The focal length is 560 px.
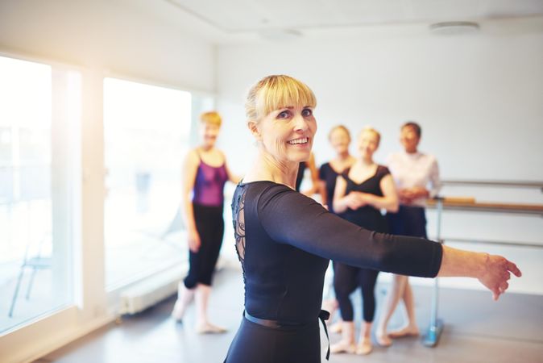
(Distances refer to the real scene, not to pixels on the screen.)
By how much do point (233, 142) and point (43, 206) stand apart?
8.24 feet

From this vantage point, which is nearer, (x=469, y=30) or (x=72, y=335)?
(x=72, y=335)

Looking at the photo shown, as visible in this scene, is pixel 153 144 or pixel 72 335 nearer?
pixel 72 335

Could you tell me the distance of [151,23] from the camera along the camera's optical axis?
4.36 metres

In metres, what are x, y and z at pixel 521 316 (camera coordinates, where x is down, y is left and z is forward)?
(1.01, -1.87, 4.16)

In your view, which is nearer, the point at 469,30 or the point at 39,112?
the point at 39,112

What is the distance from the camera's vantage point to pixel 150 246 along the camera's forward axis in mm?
4844

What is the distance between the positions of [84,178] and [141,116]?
1.08m

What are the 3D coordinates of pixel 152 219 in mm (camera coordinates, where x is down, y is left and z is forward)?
(337, 1046, 4902)

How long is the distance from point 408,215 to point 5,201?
97.6 inches

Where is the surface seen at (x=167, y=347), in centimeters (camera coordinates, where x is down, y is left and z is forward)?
(103, 65, 347)

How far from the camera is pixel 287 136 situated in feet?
3.95

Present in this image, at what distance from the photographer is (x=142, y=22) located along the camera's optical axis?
4.22m

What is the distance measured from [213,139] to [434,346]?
1945 mm

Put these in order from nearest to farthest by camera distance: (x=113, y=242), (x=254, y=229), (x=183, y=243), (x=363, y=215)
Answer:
(x=254, y=229) → (x=363, y=215) → (x=113, y=242) → (x=183, y=243)

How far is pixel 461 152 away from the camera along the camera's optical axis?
4.98 metres

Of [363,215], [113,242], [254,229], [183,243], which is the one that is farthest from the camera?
[183,243]

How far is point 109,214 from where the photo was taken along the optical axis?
413cm

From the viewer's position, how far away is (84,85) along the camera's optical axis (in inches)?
139

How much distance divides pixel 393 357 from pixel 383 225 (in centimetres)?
80

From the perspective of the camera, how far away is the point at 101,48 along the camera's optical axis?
3.71 meters

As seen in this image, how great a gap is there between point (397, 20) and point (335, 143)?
134 centimetres

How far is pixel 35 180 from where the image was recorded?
10.9 ft
